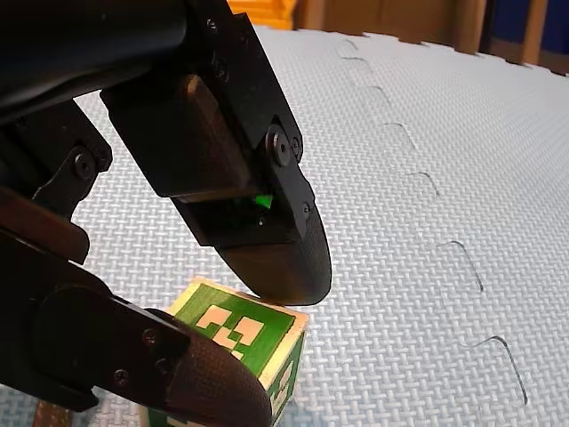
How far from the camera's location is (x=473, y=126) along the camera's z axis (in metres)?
0.355

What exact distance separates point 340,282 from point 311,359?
42 mm

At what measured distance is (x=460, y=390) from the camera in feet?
0.608

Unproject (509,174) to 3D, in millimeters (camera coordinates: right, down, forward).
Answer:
(145, -35, 311)

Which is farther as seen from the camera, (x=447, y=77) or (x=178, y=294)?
(x=447, y=77)

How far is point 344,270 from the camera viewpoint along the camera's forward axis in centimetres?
23.4

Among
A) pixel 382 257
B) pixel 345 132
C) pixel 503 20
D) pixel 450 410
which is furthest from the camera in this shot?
pixel 503 20

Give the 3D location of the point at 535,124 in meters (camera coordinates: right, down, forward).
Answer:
(0.200, -0.080, 0.376)

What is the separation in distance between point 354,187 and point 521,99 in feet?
0.730

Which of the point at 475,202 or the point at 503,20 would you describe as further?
the point at 503,20

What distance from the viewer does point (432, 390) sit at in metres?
0.185

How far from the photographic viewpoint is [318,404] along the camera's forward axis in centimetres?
18.0

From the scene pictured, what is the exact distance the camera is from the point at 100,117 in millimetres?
323

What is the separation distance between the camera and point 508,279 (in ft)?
0.771

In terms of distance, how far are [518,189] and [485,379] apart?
14.8cm

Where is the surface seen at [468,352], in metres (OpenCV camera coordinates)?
(0.077, 0.041, 0.200)

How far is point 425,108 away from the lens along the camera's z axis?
36.7 centimetres

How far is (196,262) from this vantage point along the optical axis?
9.06 inches

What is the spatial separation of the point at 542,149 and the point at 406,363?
0.225m

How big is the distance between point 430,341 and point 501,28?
2574mm

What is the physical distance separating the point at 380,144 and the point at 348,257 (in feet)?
0.338

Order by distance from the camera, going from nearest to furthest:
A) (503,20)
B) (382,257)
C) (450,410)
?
(450,410) → (382,257) → (503,20)

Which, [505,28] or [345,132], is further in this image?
[505,28]
